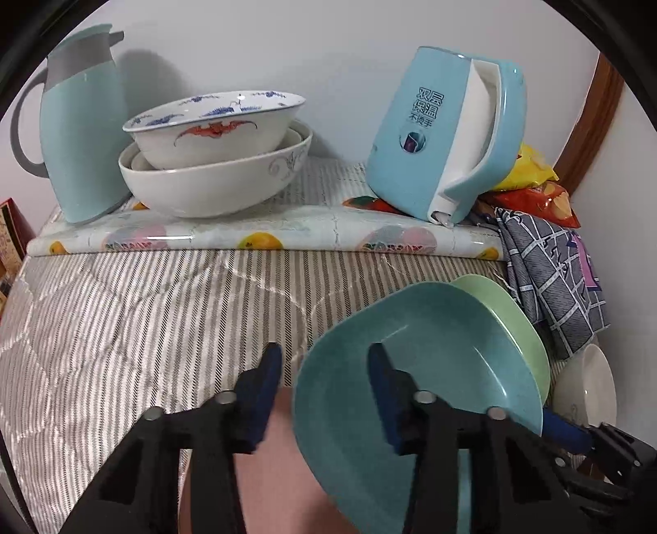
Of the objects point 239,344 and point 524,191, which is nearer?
point 239,344

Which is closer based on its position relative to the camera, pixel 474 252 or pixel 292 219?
pixel 292 219

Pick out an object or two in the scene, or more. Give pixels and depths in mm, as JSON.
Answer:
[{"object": "blue plate", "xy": [428, 353], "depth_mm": 144}, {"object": "grey-and-white striped cloth", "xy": [136, 313], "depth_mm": 161}]

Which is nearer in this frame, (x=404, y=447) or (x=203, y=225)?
(x=404, y=447)

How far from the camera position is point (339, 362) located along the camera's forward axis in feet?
0.43

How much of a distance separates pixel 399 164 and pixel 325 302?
0.17m

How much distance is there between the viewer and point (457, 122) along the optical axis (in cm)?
17.5

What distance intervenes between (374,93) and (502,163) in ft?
0.72

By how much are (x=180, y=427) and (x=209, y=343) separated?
10.5 centimetres

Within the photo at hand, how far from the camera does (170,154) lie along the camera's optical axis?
5.75 inches

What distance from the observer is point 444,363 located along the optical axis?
143 millimetres

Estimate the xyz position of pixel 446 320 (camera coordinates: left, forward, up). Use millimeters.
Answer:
(-80, 150, -23)

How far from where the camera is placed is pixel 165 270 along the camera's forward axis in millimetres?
187

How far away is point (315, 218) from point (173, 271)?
0.13m

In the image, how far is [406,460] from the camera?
10.9cm

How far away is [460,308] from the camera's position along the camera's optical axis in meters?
0.15

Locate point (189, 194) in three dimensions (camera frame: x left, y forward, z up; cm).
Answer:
(9.9, 15.7, 6.7)

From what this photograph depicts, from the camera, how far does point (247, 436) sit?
6.4 centimetres
